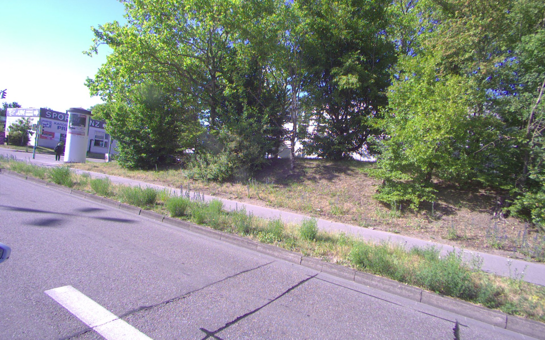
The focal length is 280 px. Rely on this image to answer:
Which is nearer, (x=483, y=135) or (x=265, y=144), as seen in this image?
(x=483, y=135)

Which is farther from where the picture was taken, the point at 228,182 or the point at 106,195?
the point at 228,182

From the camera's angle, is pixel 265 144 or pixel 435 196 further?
pixel 265 144

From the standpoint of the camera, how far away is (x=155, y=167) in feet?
57.7

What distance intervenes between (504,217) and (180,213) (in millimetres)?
9728

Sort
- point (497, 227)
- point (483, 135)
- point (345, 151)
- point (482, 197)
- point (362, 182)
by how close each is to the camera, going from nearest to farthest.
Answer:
point (497, 227) < point (483, 135) < point (482, 197) < point (362, 182) < point (345, 151)

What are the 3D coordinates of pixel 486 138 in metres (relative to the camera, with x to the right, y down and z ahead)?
(6.95, -1.23, 9.17)

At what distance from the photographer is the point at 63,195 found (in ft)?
30.9

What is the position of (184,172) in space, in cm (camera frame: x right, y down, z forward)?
(-487, -27, 1534)

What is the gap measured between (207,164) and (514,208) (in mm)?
12673

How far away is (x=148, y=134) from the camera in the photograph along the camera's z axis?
1625 centimetres

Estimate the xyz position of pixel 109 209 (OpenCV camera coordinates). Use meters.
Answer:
(-4.75, 0.89, 8.13)

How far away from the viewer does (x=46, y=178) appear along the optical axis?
1194 cm

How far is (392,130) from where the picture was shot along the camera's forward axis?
31.7 ft

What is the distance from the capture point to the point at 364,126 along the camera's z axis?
13.7 metres

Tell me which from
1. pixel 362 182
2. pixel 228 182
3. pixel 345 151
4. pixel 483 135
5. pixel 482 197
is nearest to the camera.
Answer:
pixel 483 135

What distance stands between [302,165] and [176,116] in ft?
27.1

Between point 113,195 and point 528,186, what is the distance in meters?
14.4

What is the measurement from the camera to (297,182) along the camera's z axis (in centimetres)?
1305

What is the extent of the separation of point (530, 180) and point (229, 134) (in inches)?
474

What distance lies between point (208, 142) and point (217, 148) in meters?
1.05

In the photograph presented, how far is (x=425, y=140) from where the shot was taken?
28.2 feet

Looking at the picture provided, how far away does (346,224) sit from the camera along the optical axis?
29.2 ft
